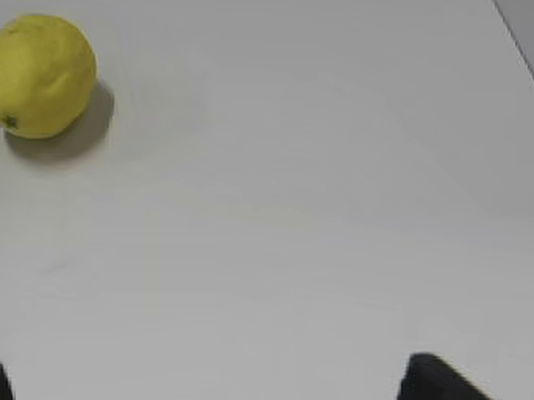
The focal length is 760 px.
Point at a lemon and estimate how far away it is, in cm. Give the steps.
Location: (39, 77)
Opposite edges: (39, 14), (39, 139)
Size in the image = 139 − 14 = 125 px
True size ≈ 6.6 cm
Depth = focal length × true size ÷ size in the image = 760 × 6.6 ÷ 125 = 40.1 cm
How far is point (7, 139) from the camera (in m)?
0.430
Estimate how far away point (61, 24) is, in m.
0.411
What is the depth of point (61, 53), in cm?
40.0
